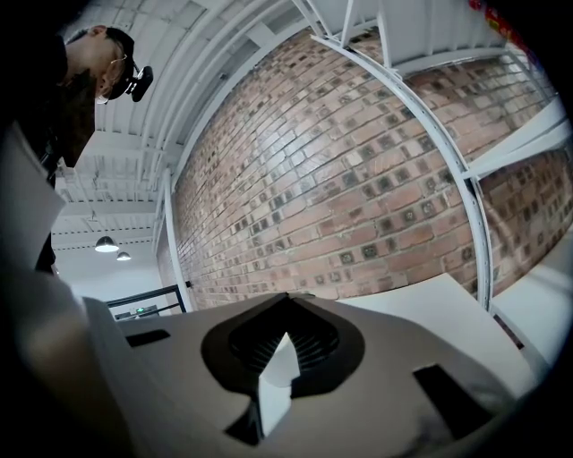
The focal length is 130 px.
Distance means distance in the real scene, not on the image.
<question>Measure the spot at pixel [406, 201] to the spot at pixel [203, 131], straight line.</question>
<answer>1.678 m</answer>
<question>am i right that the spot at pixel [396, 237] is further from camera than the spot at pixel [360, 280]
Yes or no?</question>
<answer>no</answer>
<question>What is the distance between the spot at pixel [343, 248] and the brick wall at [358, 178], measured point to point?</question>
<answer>0.242 m</answer>
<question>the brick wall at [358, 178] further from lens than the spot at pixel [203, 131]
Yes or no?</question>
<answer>no</answer>
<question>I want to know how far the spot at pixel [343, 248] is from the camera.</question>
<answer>0.446 m</answer>
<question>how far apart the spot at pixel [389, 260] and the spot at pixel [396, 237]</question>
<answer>0.076 m</answer>
